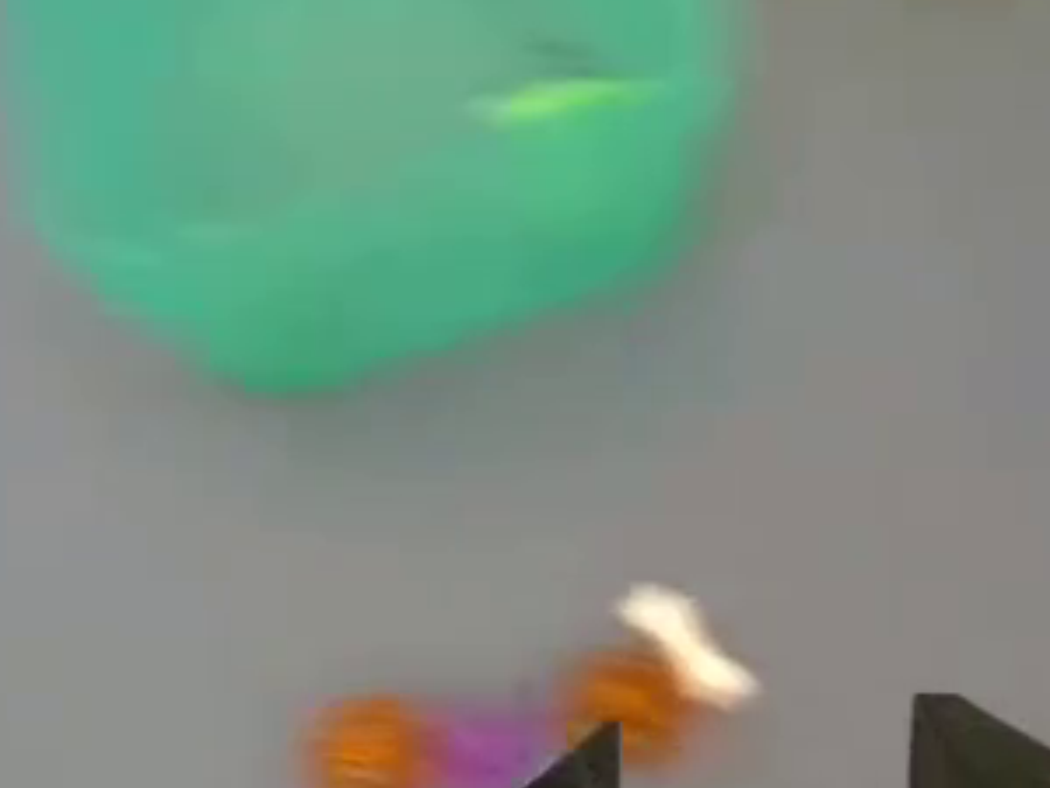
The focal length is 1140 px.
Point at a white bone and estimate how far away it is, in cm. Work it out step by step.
Position in the image: (659, 611)
Endpoints: (638, 588), (739, 705)
Size in the image = √((739 - 638)² + (705 - 588)²) = 155 px
Actual size ≈ 3.1 cm
Depth = focal length × actual size / size in the image = 1140 × 3.1 / 155 = 22.8 cm
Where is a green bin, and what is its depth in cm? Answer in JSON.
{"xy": [369, 106], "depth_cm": 27.5}
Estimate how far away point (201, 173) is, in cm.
27.0
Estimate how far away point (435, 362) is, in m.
0.25
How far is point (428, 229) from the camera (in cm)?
20.8
